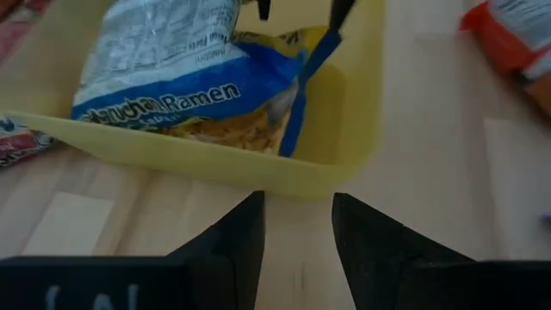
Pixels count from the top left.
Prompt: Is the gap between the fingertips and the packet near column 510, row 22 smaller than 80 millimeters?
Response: no

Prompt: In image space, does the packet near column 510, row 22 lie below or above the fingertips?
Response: above

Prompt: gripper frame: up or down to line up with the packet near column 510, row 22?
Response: up

